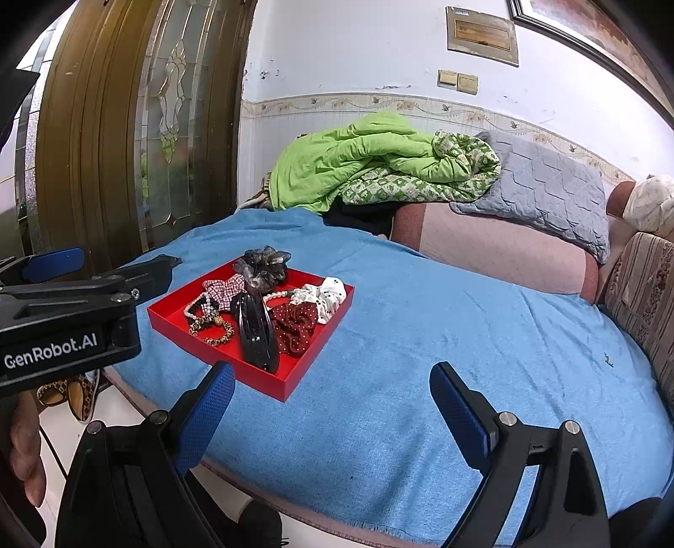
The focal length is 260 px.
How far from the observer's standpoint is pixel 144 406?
21.5 cm

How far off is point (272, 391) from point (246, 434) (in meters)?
0.05

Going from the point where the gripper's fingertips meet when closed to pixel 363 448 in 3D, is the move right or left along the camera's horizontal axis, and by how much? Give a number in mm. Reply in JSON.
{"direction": "right", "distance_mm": 28}

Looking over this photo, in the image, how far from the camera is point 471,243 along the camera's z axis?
0.70m

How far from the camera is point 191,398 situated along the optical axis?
0.256ft

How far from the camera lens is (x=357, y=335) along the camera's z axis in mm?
372

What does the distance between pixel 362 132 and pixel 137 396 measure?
0.97 m

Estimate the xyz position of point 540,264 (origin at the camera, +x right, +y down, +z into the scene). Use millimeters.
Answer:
(654, -80, 615)

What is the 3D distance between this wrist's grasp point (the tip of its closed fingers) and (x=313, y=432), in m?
0.14

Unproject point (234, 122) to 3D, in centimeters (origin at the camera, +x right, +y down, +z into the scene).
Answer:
(-49.2, -84.1, 102.9)

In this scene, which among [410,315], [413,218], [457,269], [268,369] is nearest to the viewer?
[268,369]

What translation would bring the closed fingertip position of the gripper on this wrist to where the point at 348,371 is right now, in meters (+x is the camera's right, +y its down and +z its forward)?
(0.018, 0.062, 0.173)

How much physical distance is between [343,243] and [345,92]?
0.77 meters

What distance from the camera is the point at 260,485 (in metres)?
0.17

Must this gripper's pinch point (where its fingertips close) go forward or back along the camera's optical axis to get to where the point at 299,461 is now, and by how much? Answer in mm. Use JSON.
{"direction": "forward", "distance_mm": 64}

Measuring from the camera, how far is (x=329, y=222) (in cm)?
84.4

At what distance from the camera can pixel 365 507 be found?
156 mm

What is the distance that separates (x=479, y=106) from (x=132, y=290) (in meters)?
1.18

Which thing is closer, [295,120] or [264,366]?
[264,366]

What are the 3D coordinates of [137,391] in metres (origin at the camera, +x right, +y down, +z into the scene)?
(-0.234, 0.122, 0.227)

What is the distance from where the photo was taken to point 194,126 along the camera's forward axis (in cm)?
85.6

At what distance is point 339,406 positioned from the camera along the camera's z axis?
25.3 centimetres

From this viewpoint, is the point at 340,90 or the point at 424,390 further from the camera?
the point at 340,90

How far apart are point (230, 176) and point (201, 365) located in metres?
1.17

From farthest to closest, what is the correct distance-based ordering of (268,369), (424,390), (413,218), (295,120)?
(295,120)
(413,218)
(424,390)
(268,369)

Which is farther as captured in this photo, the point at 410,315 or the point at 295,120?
the point at 295,120

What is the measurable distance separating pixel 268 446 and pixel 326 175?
0.82m
